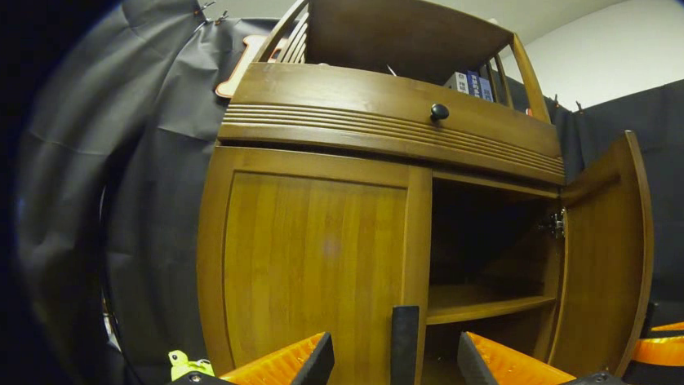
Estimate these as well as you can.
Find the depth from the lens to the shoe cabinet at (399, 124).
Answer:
13.3 inches
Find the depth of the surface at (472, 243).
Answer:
25.6 inches
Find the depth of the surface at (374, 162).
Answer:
12.6 inches
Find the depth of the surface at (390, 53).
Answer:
27.7 inches
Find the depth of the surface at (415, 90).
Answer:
14.2 inches
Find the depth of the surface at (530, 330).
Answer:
13.8 inches
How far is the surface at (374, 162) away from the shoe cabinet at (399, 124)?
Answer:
3.0 inches
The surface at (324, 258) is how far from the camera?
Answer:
11.4 inches
